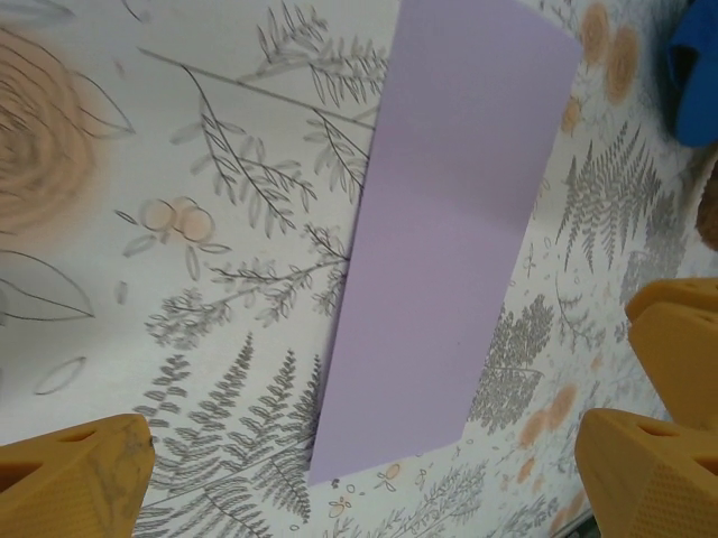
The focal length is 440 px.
Operator: How far does the camera sit from the spot at pixel (481, 432) (inches)?
Robot: Depth: 10.3in.
Operator: How far does the camera sit from the spot at pixel (218, 272) (inches)?
Robot: Depth: 5.0in.
Operator: How far does the camera sit from the spot at pixel (595, 492) (inches)?
Robot: Depth: 3.5in.
Operator: How far does the camera sit from the spot at pixel (528, 460) (inches)?
Robot: Depth: 12.8in.
Operator: How far does the camera sit from the spot at pixel (123, 484) (inches)?
Robot: Depth: 3.3in.
Operator: How far does the camera sit from the spot at pixel (610, 452) (inches)?
Robot: Depth: 3.2in.
Operator: distance camera the spot at pixel (128, 263)
In inches, please.
Robot: 4.4in or so.
Operator: Compute the norm of the vector from the spot at pixel (128, 263) to the spot at pixel (481, 432). In inches, please.
Robot: Somewhere around 8.8in.
